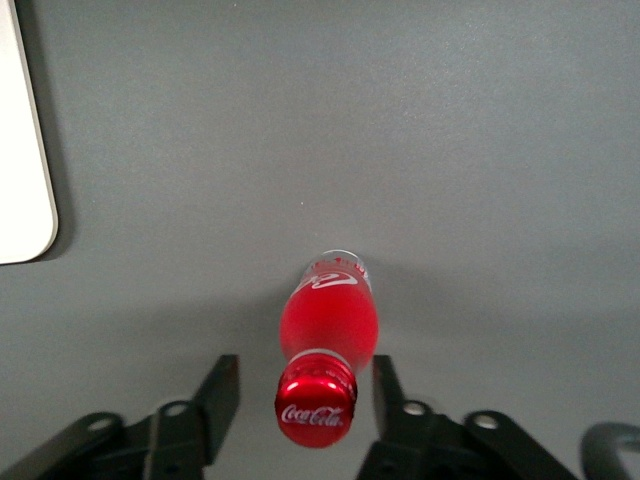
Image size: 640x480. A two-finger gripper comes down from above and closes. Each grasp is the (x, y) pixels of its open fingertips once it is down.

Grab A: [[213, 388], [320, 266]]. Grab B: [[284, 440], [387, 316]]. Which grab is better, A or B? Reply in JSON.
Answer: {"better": "B", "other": "slips"}

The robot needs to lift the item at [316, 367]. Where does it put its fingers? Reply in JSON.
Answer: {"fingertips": [[259, 363], [380, 380]]}

